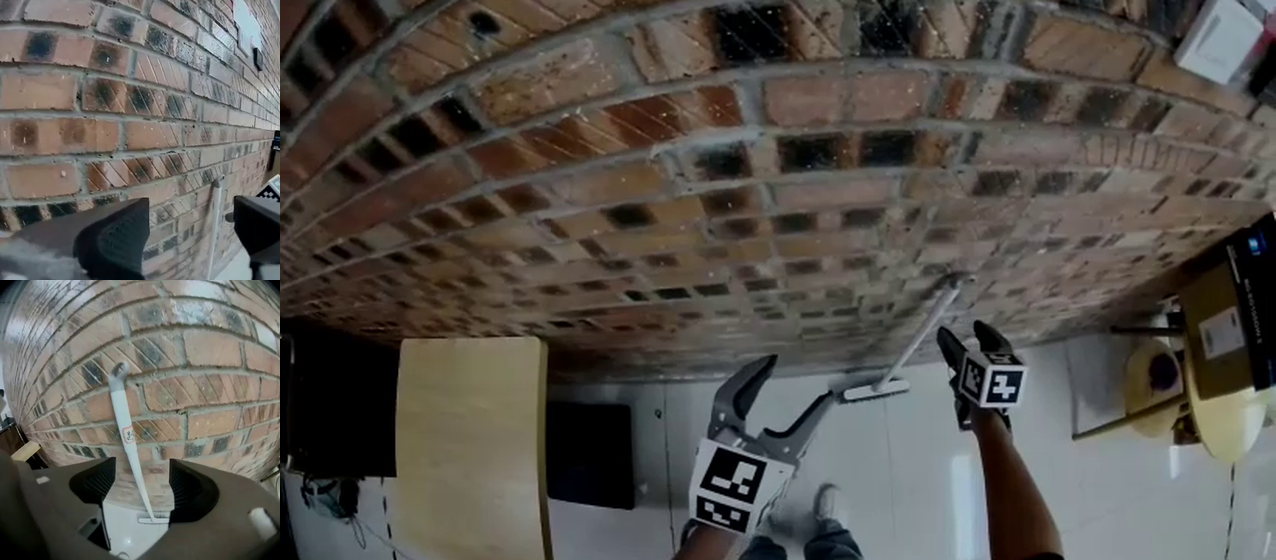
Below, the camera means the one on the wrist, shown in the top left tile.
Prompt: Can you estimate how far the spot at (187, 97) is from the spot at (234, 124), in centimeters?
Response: 22.7 cm

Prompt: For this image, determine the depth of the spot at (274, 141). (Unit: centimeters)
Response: 56.9 cm

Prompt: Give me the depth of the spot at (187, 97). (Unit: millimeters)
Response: 239 mm

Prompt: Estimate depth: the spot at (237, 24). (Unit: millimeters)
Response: 250 mm

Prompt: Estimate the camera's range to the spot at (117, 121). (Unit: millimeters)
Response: 203 mm

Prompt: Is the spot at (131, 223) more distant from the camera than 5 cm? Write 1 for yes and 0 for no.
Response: 1

